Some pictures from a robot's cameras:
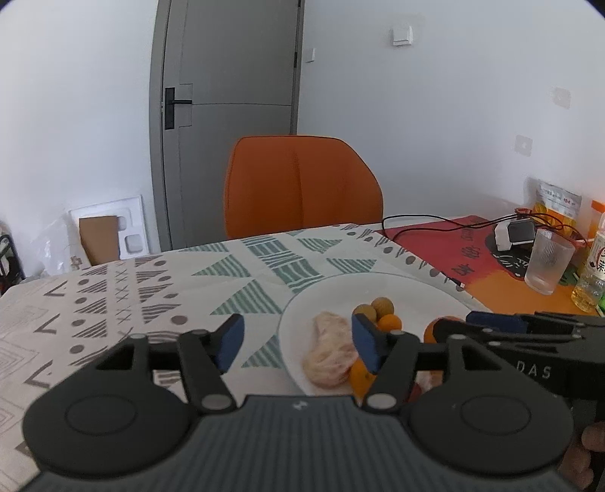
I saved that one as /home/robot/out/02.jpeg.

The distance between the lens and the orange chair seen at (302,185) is 0.767 meters.
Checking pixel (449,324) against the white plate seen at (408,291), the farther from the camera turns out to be the white plate seen at (408,291).
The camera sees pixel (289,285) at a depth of 0.345 meters.
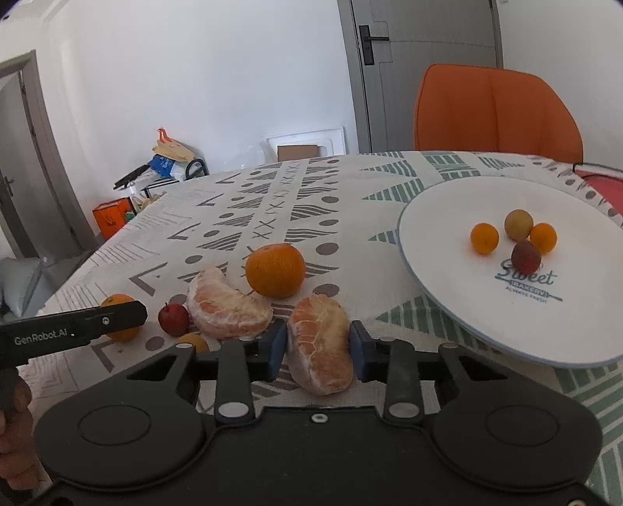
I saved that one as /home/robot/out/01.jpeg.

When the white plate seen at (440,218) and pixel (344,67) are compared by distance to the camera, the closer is the white plate seen at (440,218).
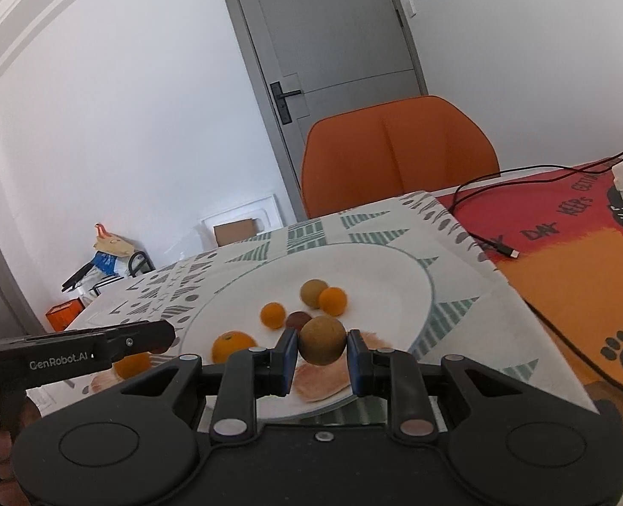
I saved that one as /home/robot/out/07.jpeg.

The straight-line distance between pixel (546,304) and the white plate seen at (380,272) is 0.148 meters.
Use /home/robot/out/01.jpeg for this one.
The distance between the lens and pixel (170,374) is 0.067 meters.
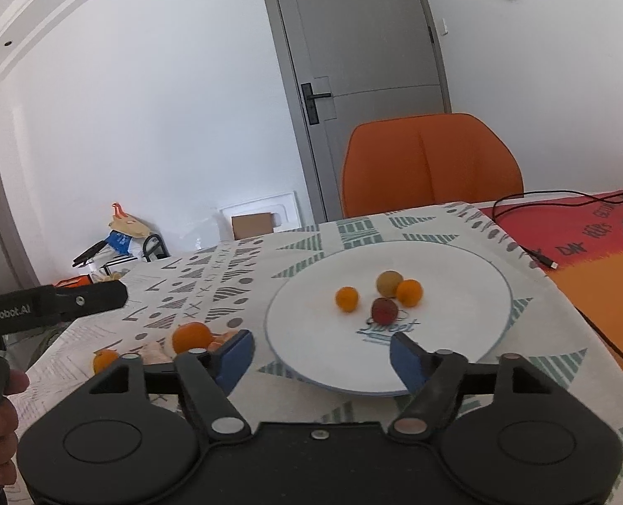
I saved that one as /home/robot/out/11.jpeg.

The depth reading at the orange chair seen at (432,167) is 0.735 meters.
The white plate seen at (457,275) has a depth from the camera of 0.269 meters.
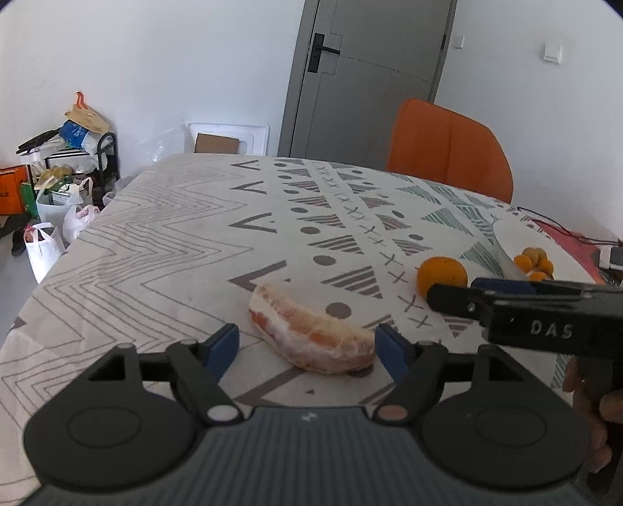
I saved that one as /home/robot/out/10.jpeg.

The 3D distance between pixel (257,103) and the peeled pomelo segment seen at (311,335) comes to 1.540 meters.
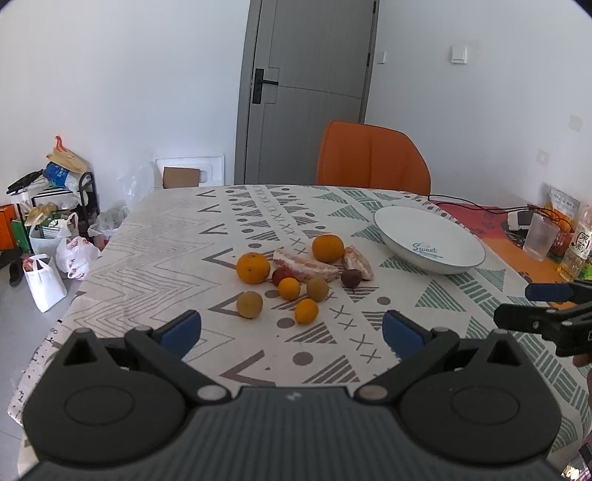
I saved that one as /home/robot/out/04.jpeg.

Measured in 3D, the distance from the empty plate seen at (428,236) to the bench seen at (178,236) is 0.425 meters.
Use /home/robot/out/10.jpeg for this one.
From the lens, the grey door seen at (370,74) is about 1.346 meters away.
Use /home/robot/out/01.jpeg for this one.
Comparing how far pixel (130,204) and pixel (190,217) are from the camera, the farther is pixel (130,204).
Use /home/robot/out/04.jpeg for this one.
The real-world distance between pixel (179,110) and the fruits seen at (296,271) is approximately 1.564 meters.
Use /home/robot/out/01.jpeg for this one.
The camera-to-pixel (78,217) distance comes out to 1.886 meters.
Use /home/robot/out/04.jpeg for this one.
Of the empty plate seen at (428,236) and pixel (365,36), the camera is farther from pixel (365,36).
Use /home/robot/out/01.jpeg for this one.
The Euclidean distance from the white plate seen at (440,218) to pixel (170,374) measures 0.206 meters.
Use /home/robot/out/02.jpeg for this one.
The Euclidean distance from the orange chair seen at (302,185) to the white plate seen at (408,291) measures 0.535 meters.
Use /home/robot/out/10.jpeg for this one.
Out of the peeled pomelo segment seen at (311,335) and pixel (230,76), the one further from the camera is pixel (230,76).
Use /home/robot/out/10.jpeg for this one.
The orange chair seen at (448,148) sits 0.735 meters from the camera.
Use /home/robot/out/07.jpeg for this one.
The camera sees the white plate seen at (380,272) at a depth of 0.270 meters.
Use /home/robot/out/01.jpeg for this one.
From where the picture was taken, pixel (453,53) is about 1.130 meters away.
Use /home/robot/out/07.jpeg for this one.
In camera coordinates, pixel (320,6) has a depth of 1.279 meters.
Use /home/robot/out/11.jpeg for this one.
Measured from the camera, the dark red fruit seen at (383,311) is 0.254 meters away.
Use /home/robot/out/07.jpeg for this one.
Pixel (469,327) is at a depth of 0.208 meters.
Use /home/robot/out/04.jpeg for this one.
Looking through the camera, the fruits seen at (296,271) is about 0.325 meters away.
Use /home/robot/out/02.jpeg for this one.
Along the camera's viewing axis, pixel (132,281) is 0.330 meters out.
